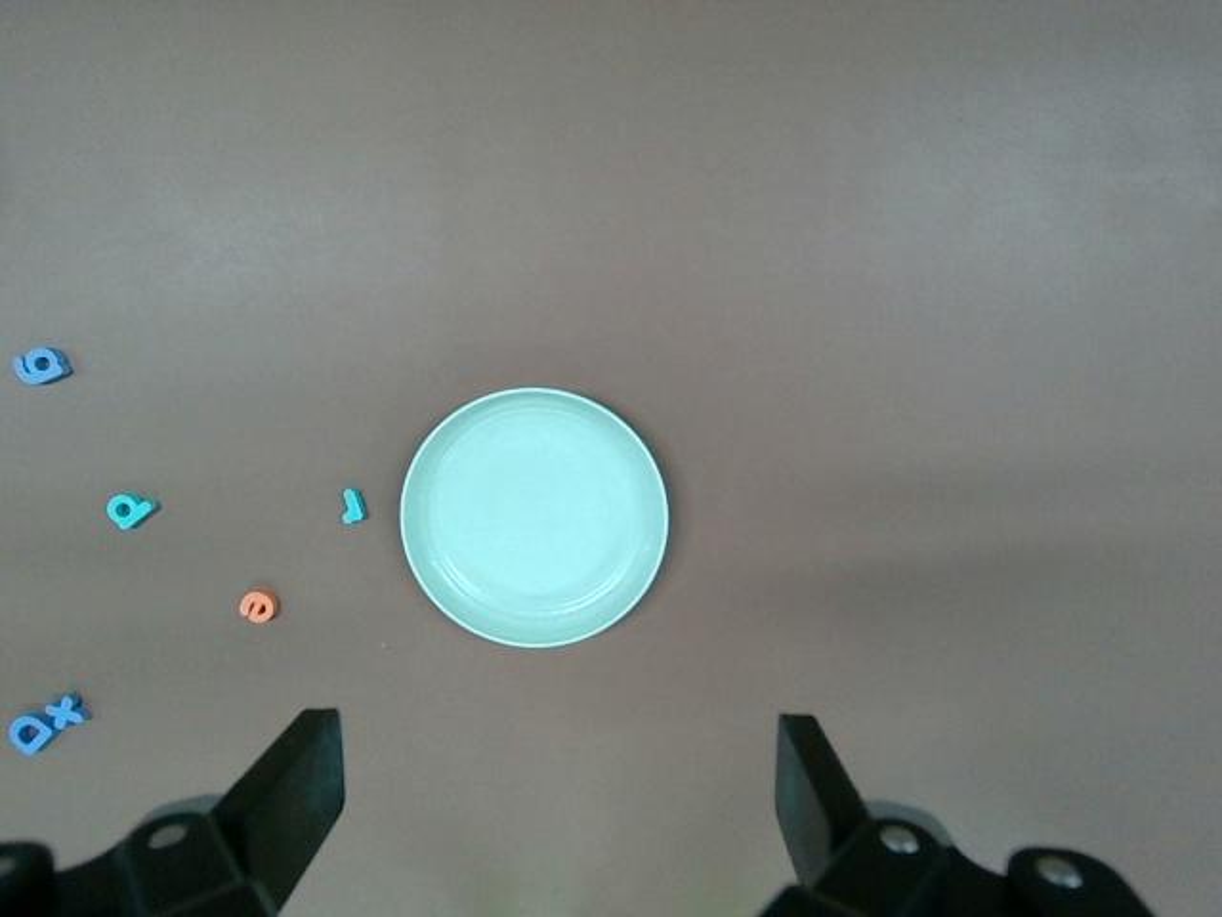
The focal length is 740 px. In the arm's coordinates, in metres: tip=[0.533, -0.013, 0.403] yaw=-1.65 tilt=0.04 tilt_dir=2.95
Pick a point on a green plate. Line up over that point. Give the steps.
Green plate: pixel (537, 516)
Spot straight below the gripper: (598, 459)
Gap right in the picture ≈ -0.048 m
Gap up in the picture ≈ -0.044 m
Picture right, in the arm's axes = (cos(yaw), sin(yaw)) = (cos(-1.65), sin(-1.65)) = (-0.079, -0.997)
Picture up, in the arm's axes = (-sin(yaw), cos(yaw)) = (0.997, -0.079)
Move = gap right × picture right + gap up × picture up = -0.048 × (-0.079, -0.997) + (-0.044) × (0.997, -0.079) = (-0.040, 0.051) m
Target = tip + move = (0.533, -0.013) + (-0.040, 0.051) = (0.493, 0.038) m
Distance to move = √((-0.040)² + 0.051²) = 0.065 m
Lined up already (within 0.02 m)? 0.065 ≥ 0.02, so no
